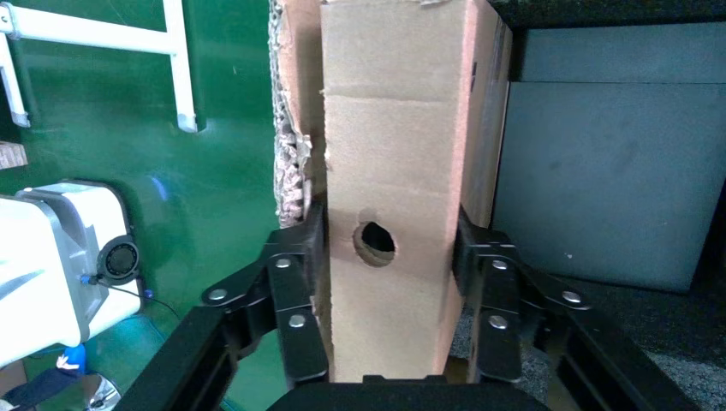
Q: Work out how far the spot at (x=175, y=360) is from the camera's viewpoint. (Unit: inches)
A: 3.4 inches
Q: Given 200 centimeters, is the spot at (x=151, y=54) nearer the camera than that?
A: yes
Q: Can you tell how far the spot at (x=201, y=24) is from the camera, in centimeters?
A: 101.5 centimeters
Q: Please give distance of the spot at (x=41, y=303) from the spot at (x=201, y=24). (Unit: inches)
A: 44.0 inches
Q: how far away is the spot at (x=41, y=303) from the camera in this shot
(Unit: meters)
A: 1.293 meters
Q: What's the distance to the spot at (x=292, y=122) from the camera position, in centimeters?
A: 14.4 centimeters
